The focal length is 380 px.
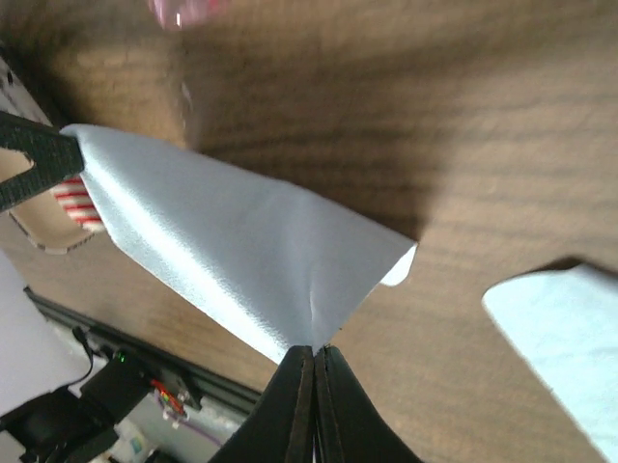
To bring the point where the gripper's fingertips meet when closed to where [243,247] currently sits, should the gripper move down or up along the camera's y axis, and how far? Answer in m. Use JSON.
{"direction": "up", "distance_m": 0.029}

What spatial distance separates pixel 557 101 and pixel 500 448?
7.60 inches

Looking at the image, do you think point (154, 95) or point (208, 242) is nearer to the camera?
point (208, 242)

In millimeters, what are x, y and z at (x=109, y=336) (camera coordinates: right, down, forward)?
(-256, 136, 485)

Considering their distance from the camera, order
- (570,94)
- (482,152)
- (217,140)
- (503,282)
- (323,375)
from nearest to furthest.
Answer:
(323,375), (570,94), (482,152), (503,282), (217,140)

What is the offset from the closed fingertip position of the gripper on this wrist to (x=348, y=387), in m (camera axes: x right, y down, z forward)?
(0.006, -0.005, -0.025)

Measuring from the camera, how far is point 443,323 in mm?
183

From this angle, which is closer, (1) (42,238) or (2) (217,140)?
(2) (217,140)

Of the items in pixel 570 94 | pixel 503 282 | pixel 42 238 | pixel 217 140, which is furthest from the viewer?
pixel 42 238

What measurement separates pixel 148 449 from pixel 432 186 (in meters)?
0.813

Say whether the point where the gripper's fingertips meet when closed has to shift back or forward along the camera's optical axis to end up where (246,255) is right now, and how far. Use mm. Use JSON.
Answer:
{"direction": "forward", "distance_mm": 40}

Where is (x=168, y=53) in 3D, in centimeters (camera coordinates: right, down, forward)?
(-6.7, -8.6, 18.0)

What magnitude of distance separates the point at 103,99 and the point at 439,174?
0.663 feet

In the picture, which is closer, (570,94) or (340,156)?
(570,94)

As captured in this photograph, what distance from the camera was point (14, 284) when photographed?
2.015ft

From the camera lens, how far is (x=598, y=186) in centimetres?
11.8

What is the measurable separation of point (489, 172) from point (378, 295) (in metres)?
0.088

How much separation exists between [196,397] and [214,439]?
0.392 feet

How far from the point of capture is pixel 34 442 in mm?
354

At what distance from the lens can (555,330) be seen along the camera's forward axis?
0.499ft

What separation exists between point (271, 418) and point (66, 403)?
453 mm

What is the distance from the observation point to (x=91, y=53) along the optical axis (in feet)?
0.688

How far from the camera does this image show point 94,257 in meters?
0.376

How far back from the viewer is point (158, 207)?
0.142 m

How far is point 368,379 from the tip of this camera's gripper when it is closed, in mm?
164

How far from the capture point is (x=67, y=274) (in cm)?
45.2

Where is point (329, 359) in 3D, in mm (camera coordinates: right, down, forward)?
(5, 28, 83)
